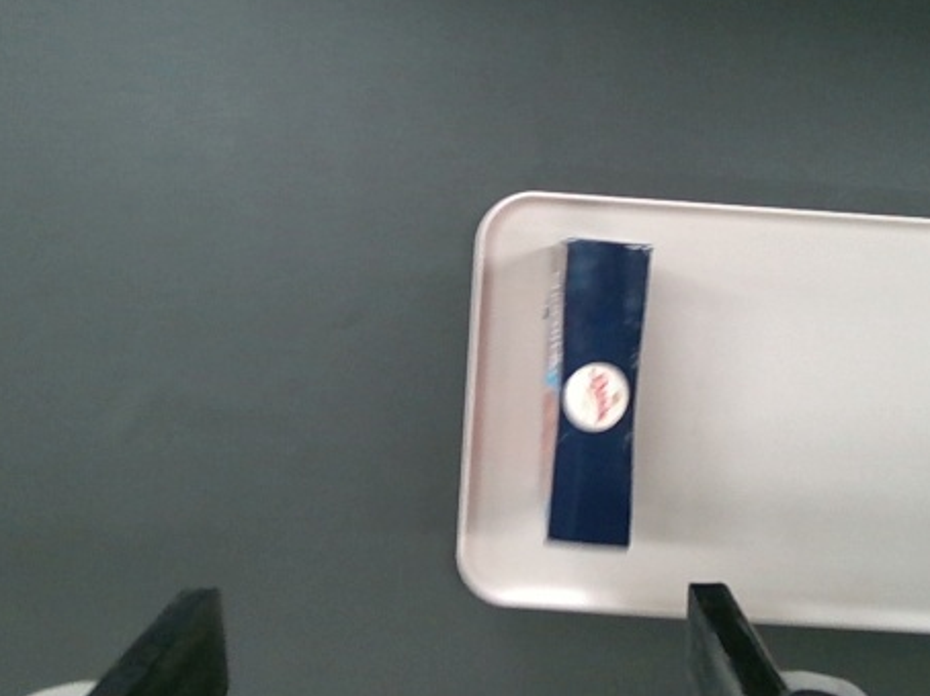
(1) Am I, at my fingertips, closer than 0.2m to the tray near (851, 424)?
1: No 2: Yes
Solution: 1
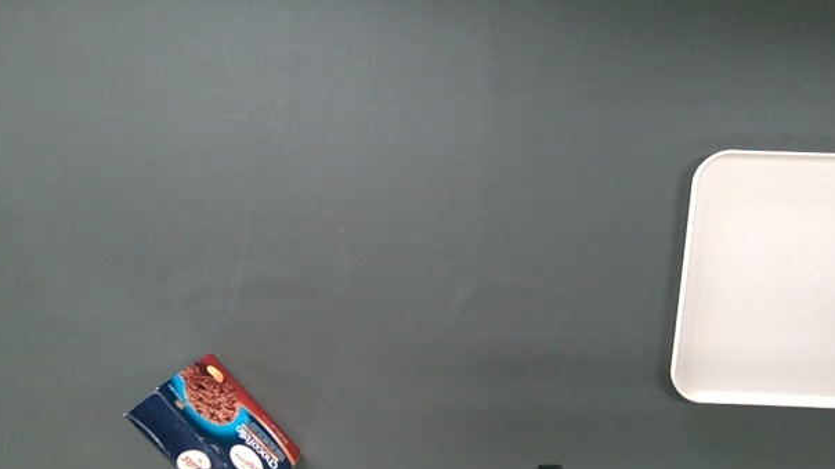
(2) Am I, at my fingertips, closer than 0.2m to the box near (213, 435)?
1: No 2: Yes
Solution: 1
